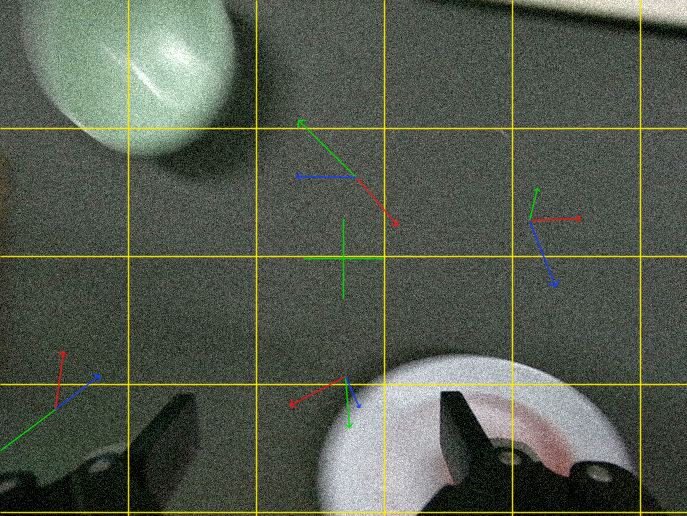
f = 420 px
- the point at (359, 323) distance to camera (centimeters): 34
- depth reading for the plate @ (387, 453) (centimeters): 32
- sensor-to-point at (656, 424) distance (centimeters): 31
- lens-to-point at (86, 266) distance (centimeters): 37
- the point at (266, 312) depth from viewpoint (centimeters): 35
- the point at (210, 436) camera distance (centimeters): 37
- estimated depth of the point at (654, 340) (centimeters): 30
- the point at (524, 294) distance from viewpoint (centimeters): 31
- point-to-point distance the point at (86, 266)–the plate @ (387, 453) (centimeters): 30
